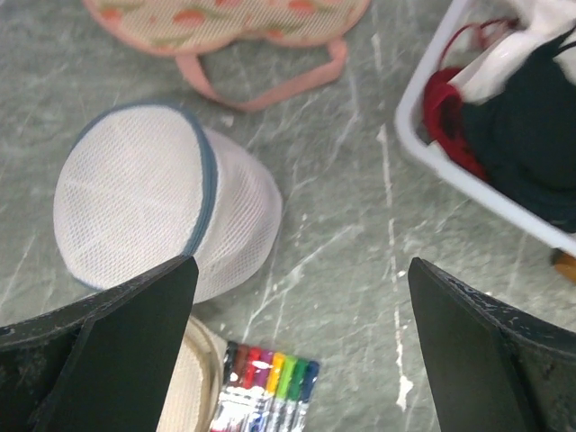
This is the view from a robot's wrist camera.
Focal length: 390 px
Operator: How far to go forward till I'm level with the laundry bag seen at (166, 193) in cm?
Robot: around 12.6 cm
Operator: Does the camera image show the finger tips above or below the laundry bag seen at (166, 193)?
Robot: below
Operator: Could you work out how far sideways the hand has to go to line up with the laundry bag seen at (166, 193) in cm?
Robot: 11.5 cm to the left
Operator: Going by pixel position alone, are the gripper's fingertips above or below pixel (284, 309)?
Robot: above
